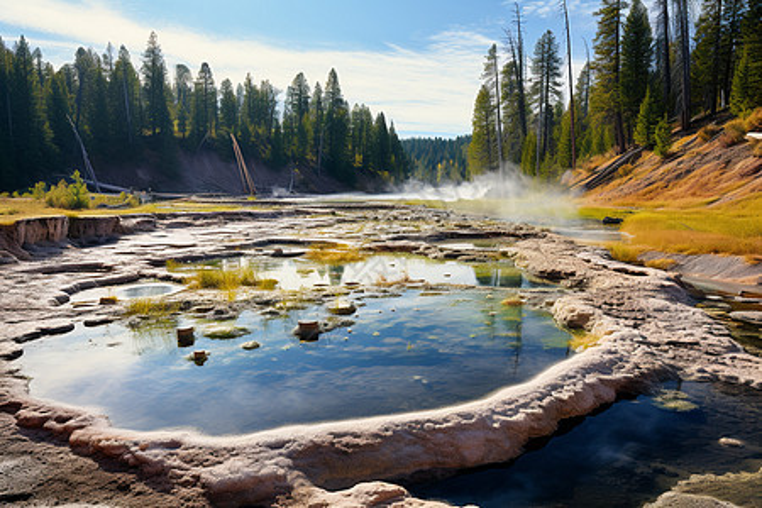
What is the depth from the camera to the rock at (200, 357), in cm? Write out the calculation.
Edge pixels: (188, 356), (209, 356)
Real size parallel to the image plane ≈ 32.7 cm
Size in pixels = 209 − 188 = 21 px
Focal length ≈ 480 px
Depth = focal length × real size / size in pixels = 480 × 32.7 / 21 = 747.4 cm
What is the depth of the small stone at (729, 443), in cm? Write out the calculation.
Edge pixels: (717, 441), (744, 444)
Real size parallel to the image plane ≈ 28.7 cm
Size in pixels = √((744 − 717)² + (444 − 441)²) = 27 px
Depth = focal length × real size / size in pixels = 480 × 28.7 / 27 = 510.2 cm
